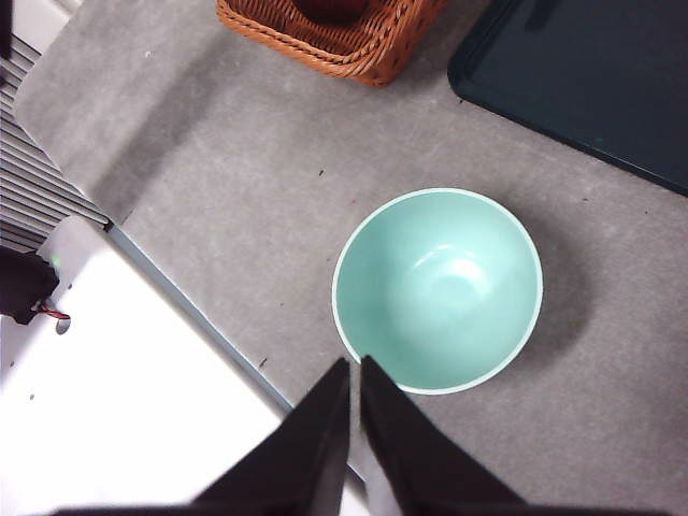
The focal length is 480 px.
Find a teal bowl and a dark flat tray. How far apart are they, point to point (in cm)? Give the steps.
Teal bowl: at (438, 291), depth ≈ 32.6 cm
Dark flat tray: at (602, 75), depth ≈ 32.5 cm
Difference across the image ≈ 18.1 cm
Depth difference = 32.6 - 32.5 = 0.1 cm
Distance = √(difference across the image² + depth difference²) = √(18.1² + 0.1²) = 18.1 cm
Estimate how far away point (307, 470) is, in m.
0.07
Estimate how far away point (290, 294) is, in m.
0.37
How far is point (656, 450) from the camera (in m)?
0.26
